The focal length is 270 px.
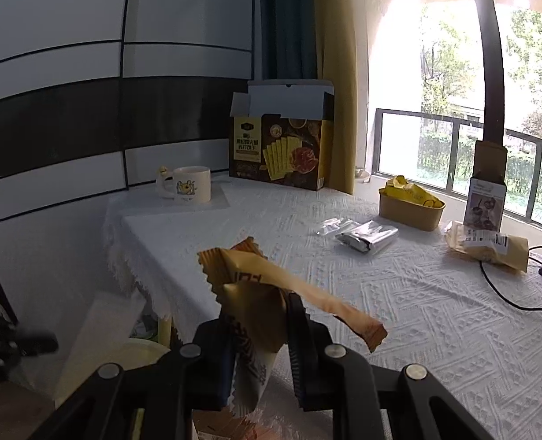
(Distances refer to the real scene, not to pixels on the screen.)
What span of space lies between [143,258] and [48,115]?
0.584 m

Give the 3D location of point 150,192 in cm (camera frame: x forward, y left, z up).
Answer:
(73.8, 35.1, 8.2)

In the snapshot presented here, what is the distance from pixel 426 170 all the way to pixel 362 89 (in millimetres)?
939

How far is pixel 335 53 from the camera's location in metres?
0.727

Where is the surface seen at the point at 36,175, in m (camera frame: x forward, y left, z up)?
(0.580, 0.702, 0.142)

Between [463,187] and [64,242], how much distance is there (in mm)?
2592

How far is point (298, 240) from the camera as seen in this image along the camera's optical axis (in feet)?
1.597

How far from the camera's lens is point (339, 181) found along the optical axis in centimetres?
86.0

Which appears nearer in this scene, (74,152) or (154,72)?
(74,152)

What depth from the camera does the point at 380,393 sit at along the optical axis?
0.205 ft

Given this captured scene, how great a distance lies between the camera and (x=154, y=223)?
1.758 feet

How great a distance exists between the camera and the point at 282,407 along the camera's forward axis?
8.08 inches

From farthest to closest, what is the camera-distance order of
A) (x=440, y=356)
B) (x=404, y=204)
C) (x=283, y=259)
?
(x=404, y=204)
(x=283, y=259)
(x=440, y=356)

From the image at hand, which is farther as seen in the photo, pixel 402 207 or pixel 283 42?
pixel 283 42

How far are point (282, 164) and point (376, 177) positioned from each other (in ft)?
6.218

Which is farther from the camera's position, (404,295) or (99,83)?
(99,83)

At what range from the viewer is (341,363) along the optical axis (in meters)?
0.072

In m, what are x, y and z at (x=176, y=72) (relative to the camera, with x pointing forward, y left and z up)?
(0.808, 0.327, 0.520)

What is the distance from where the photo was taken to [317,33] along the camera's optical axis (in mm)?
746

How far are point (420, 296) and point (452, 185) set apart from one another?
2137 mm

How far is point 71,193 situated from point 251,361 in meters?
0.855

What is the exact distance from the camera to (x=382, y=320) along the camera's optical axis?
27.8 centimetres

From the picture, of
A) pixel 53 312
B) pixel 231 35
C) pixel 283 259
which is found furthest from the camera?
pixel 231 35
